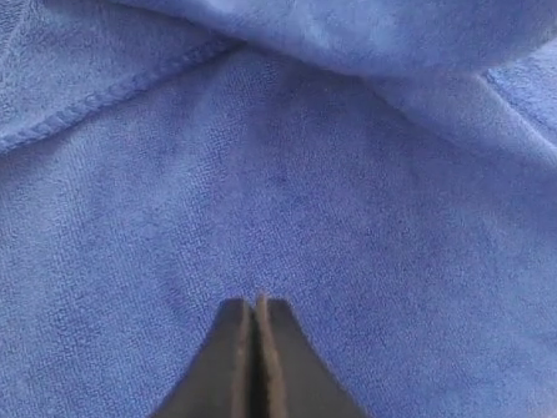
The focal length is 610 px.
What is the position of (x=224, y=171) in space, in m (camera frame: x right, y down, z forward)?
(-0.019, -0.013, 0.212)

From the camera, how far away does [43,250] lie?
7.46 inches

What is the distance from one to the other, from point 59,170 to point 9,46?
0.048m

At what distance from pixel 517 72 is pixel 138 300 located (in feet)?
0.582

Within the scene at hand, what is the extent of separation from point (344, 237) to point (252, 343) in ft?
0.410

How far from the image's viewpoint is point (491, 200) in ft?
0.780

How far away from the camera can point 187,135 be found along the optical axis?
211 mm

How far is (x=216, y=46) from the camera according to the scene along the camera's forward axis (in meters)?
0.222

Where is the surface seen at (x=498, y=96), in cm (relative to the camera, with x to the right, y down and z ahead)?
(8.5, -4.4, 24.2)

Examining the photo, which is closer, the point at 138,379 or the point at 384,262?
the point at 138,379

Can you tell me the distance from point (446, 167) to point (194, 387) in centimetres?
17.3

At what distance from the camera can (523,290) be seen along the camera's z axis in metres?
0.232

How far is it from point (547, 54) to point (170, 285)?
190 mm

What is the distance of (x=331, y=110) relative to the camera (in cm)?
23.0

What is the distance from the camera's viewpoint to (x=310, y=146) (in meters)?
0.223

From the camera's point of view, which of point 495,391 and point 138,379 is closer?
point 138,379

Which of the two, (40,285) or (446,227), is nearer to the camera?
(40,285)

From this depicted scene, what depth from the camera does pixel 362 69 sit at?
211 millimetres

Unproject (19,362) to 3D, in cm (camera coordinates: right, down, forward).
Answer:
(-7.6, 4.5, 18.0)

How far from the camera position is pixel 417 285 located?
8.80 inches

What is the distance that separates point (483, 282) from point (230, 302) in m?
0.143
